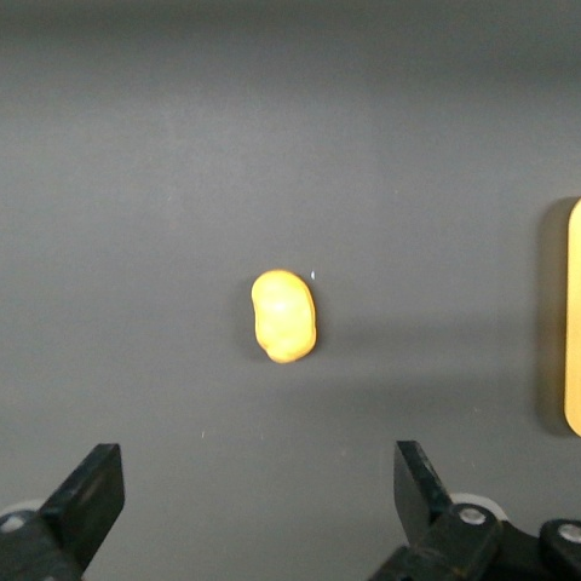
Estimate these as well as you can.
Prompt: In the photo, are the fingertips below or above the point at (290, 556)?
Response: above

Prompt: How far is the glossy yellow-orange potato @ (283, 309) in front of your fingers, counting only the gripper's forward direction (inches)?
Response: 11.8 inches

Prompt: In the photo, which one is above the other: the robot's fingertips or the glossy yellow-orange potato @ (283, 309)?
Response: the glossy yellow-orange potato @ (283, 309)

